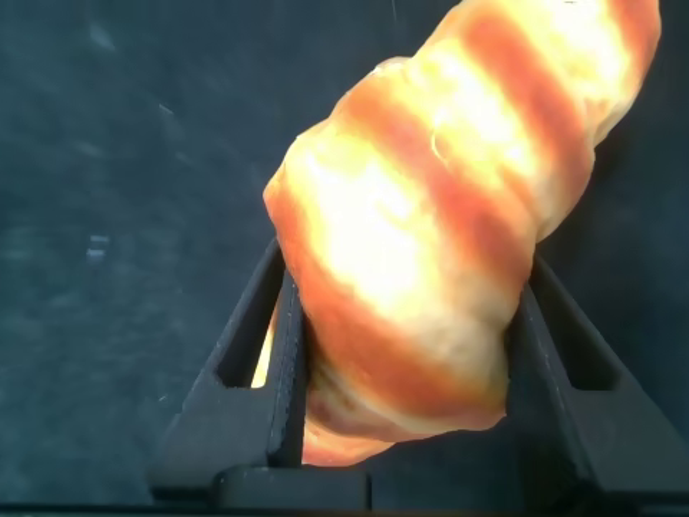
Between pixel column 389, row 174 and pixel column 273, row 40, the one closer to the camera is pixel column 389, row 174.
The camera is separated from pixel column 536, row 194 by 9 cm.
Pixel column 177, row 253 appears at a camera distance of 18 cm.
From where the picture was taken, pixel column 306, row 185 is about 9 cm away.
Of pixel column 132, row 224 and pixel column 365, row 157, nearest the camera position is pixel column 365, row 157.
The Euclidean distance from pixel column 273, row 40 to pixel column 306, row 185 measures 9 cm.
